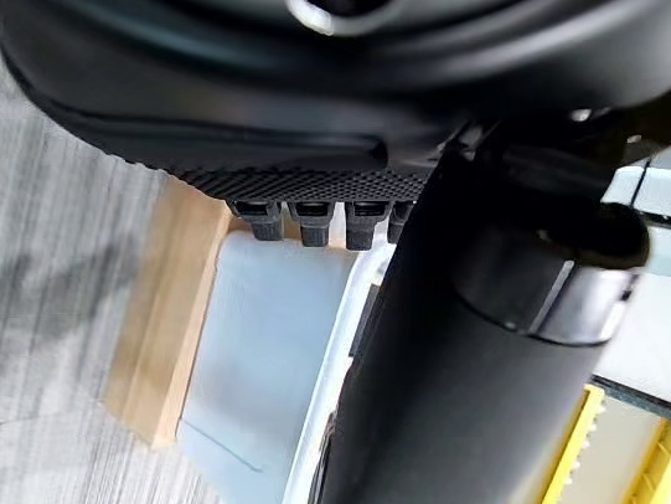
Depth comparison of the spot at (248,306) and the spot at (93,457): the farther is the spot at (93,457).
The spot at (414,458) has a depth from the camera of 5.9 cm.
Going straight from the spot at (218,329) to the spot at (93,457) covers 40.8 cm.
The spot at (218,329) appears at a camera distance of 61.9 cm.
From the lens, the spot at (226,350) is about 60.3 cm away.
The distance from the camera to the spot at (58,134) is 56.5 cm.
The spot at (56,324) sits 61.8 cm from the camera.
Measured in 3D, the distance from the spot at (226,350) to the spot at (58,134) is 40.2 cm.
